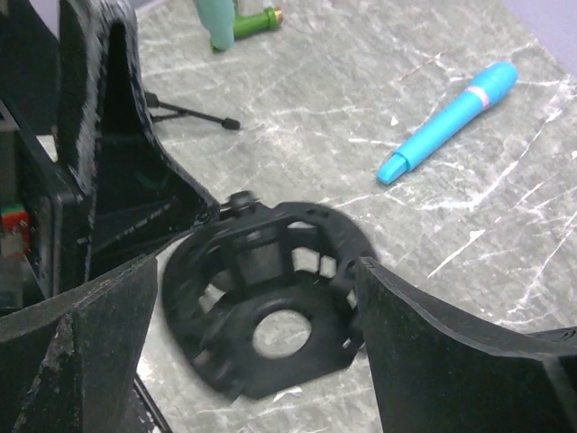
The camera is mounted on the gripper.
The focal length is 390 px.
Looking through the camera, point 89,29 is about 87 millimetres away.
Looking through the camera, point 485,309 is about 474 millimetres away.
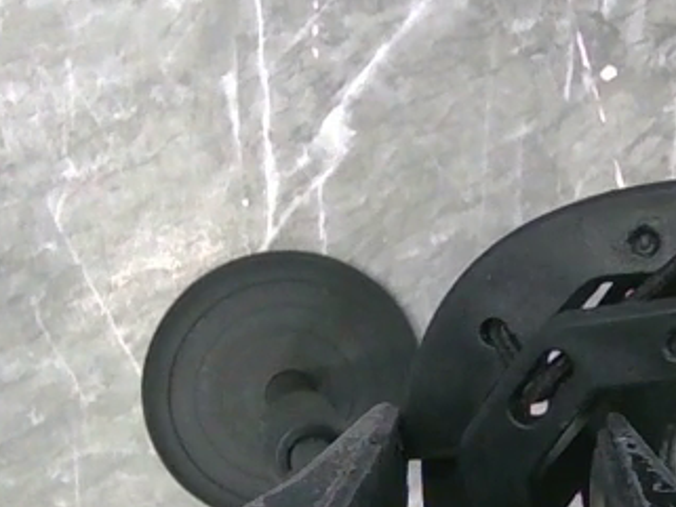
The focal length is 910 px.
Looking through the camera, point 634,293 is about 126 millimetres away.
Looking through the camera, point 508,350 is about 132 millimetres away.
